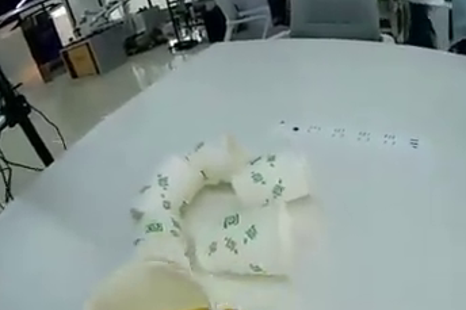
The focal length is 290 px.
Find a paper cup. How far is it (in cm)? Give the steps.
Location: (275, 176)
Edges: (232, 185), (307, 173)
Size in the image = √((307 − 232)² + (185 − 173)²) = 76 px
Actual size ≈ 8.5 cm
Depth = focal length × actual size / size in the image = 290 × 8.5 / 76 = 32.4 cm
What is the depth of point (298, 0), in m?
1.20
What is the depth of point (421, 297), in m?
0.20
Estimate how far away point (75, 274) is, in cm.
33.3
